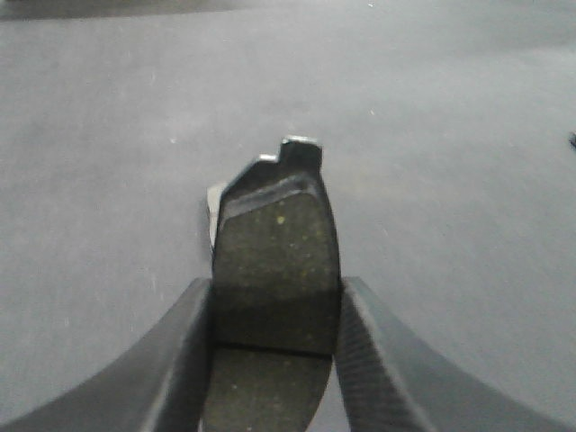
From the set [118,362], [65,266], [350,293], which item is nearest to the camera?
[118,362]

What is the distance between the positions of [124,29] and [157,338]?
2.771 feet

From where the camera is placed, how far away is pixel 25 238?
448 mm

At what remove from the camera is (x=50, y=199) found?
19.23 inches

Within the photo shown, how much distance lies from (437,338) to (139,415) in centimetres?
35.4

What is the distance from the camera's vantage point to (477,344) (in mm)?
369

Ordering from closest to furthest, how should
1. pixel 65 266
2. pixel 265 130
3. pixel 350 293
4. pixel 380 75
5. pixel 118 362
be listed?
pixel 118 362 < pixel 350 293 < pixel 65 266 < pixel 265 130 < pixel 380 75

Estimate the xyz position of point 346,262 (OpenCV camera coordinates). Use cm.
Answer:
(6.8, 6.3, 42.8)

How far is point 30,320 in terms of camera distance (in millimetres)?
383

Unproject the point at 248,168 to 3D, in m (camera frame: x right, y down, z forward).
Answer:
(-0.008, -0.008, 0.126)

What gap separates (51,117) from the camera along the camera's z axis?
60.6cm

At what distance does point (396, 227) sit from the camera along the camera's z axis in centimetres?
46.2

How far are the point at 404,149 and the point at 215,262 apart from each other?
479 millimetres

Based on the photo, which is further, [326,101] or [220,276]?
[326,101]

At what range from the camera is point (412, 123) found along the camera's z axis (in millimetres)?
602

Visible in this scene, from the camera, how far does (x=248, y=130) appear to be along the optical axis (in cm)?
58.8

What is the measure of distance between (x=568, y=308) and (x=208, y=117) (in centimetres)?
46.1

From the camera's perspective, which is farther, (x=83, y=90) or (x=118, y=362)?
(x=83, y=90)

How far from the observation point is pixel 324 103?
63.8 centimetres

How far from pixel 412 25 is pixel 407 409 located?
89.6cm

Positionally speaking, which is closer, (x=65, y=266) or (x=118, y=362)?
(x=118, y=362)

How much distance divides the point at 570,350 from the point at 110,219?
0.439m

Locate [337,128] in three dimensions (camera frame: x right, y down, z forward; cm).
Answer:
(8.2, -9.2, 59.3)
